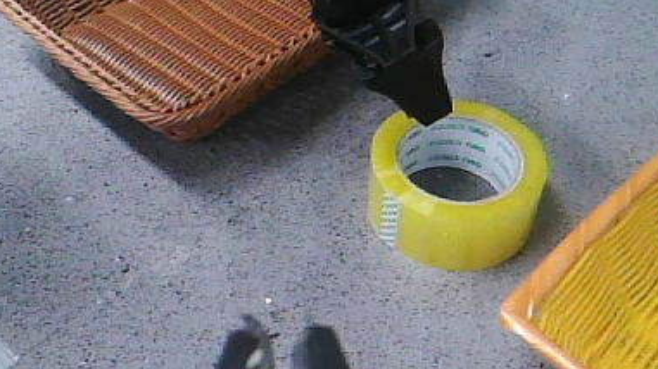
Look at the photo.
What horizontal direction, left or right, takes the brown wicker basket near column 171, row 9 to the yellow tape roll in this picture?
right
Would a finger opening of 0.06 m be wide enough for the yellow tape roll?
no
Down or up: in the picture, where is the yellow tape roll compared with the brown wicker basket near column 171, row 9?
down
